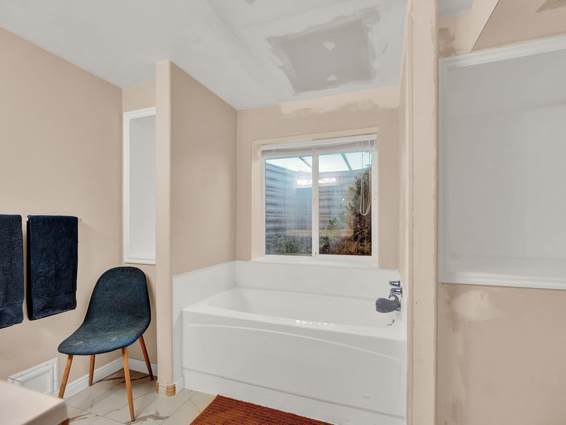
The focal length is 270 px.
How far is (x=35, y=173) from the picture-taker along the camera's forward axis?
6.21 ft

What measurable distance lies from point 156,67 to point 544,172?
9.15ft

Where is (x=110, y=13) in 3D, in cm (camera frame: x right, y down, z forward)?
(-101, -117, 162)

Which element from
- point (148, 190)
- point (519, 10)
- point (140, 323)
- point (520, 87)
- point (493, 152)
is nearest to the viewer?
point (519, 10)

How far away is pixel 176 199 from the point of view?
2.08m

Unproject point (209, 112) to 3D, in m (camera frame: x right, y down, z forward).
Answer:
(-0.66, -0.91, 2.48)

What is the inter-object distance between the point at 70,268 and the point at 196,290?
2.94 feet

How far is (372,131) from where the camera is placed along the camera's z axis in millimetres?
2456

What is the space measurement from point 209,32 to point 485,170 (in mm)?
2021

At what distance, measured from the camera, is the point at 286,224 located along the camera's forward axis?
301cm

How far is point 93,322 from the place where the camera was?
2.13 meters

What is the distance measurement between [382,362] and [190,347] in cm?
142

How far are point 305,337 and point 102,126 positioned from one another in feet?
7.67

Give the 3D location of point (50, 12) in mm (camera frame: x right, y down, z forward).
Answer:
(-1346, -1161, 1617)

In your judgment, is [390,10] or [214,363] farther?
[214,363]

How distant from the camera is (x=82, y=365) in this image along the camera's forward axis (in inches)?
83.8

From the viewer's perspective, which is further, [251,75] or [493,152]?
[251,75]

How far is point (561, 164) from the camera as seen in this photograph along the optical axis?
1563 mm

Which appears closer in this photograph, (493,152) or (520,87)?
(520,87)

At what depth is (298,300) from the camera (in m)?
2.56

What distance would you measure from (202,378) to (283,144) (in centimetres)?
225

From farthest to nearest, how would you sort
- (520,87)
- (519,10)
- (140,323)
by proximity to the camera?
(140,323), (520,87), (519,10)

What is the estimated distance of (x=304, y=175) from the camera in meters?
2.94
